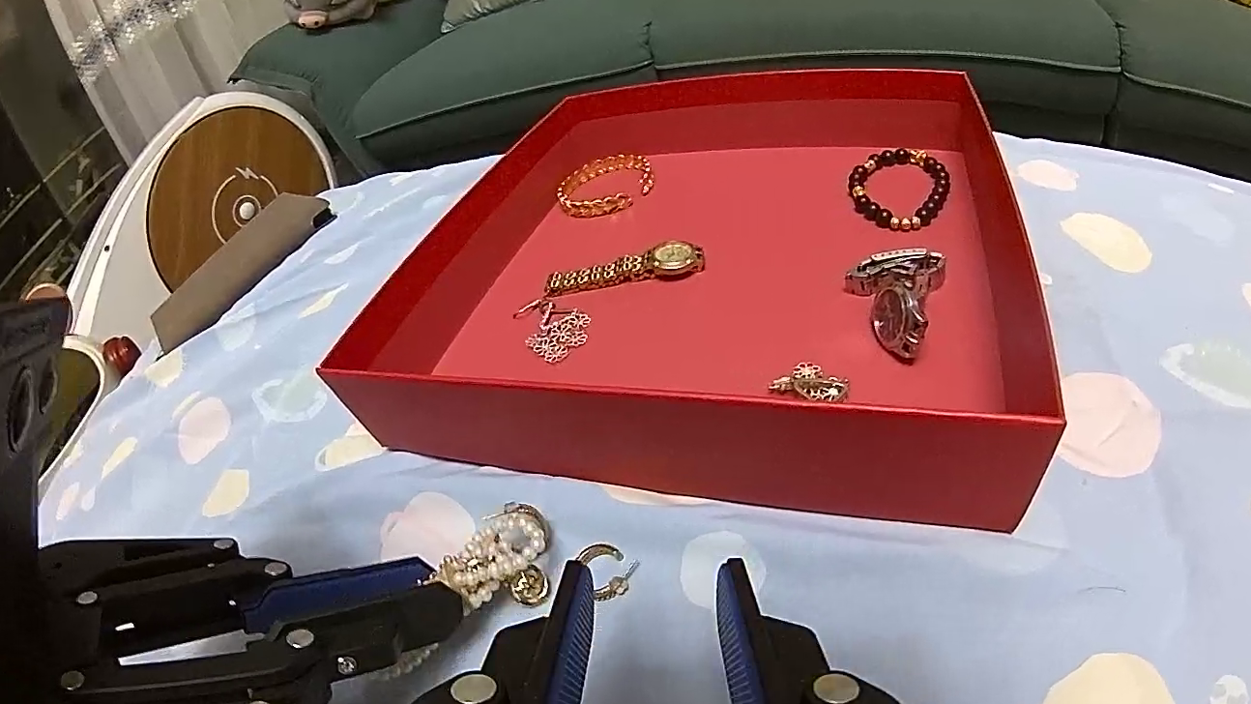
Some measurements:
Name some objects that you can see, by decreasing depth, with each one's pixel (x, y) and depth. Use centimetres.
- gold wristwatch: [674, 259], 25.4 cm
- amber bead bracelet: [930, 208], 23.7 cm
- red box: [755, 377], 20.7 cm
- gold brooch: [807, 381], 19.6 cm
- silver wristwatch: [898, 282], 18.6 cm

